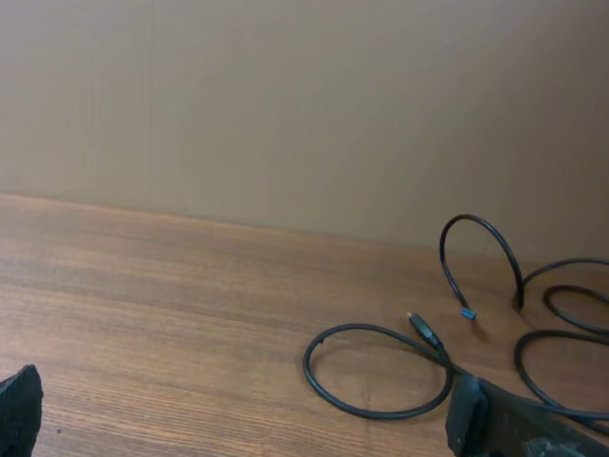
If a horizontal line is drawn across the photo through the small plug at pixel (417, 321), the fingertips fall below it.
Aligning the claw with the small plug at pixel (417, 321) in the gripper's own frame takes 163 millimeters to the right and 182 millimeters down.
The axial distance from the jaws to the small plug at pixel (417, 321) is 286 millimeters.
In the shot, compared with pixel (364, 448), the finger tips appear higher.
